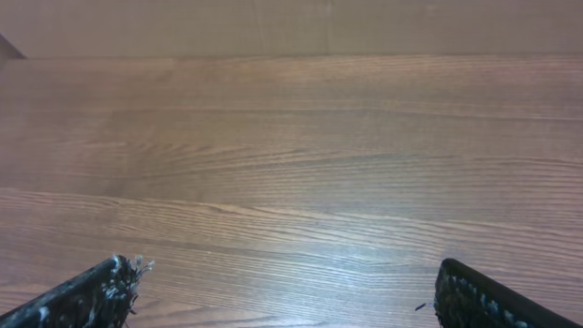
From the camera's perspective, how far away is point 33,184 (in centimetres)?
60.3

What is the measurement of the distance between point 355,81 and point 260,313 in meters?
0.477

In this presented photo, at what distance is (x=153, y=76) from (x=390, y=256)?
64.9cm

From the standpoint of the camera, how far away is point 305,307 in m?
0.441

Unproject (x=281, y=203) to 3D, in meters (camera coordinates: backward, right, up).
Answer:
(-0.524, -0.017, -0.068)

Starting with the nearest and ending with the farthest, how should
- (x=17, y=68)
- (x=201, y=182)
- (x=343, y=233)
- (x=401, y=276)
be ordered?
(x=401, y=276), (x=343, y=233), (x=201, y=182), (x=17, y=68)

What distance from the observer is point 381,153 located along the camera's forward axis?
0.551 m

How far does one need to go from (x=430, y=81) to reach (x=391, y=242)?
35.3 centimetres

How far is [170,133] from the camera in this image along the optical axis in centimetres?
62.8

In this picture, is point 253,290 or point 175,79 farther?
point 175,79

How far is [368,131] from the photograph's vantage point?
0.577 metres

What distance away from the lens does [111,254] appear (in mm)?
512

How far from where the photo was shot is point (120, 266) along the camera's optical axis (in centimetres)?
8.9

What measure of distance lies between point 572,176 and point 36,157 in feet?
3.313

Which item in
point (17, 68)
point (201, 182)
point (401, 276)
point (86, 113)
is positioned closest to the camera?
point (401, 276)

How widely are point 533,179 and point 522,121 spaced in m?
0.120

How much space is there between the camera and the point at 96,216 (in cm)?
55.1

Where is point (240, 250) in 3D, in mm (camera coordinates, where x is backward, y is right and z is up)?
(-492, -83, -140)

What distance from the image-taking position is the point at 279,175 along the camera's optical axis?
1.807ft

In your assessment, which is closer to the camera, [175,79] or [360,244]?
[360,244]

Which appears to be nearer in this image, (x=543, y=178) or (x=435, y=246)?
(x=435, y=246)

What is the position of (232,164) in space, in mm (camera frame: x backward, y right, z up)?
(-574, -111, -1)

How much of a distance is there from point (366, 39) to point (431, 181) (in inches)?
13.11
